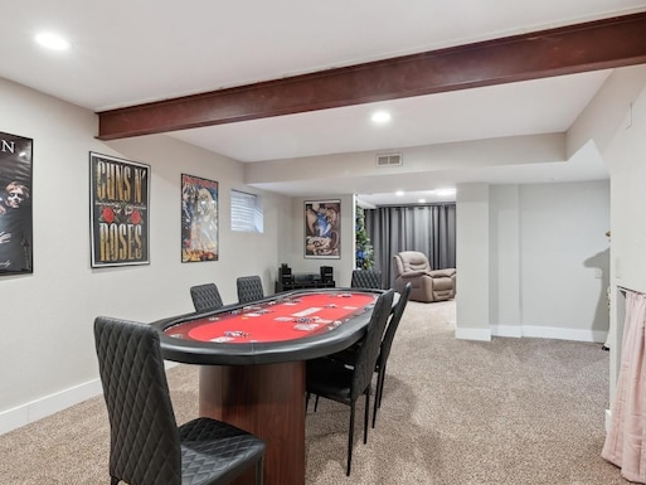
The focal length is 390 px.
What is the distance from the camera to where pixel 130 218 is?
3.66 m

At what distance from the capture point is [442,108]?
3.36 meters

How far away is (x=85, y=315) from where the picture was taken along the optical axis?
328 cm

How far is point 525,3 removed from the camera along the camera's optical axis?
6.20ft

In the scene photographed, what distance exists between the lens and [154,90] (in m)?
2.90

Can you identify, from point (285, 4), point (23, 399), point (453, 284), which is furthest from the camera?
point (453, 284)

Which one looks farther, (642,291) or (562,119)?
(562,119)

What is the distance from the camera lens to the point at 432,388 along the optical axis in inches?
138

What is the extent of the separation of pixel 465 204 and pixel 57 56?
4.65 meters

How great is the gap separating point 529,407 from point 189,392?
9.15 ft

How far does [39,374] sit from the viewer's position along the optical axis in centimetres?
292

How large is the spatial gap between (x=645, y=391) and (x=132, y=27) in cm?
331

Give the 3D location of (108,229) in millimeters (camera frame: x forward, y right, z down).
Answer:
(3440, -1904, -111)

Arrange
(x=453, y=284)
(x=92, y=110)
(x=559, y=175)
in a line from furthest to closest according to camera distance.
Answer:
1. (x=453, y=284)
2. (x=559, y=175)
3. (x=92, y=110)

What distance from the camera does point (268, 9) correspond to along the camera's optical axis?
192 cm

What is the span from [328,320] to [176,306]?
2326 millimetres

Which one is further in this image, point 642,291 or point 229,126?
point 229,126

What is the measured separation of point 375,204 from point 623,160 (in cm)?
706

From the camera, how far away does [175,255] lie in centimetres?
423

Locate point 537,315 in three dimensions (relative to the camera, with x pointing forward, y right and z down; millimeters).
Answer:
(5499, 2940, 1007)

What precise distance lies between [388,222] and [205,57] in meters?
7.89

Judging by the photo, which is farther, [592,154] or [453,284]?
[453,284]

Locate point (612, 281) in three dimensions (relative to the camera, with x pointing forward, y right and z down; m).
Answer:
(2.67, 1.92, 0.26)
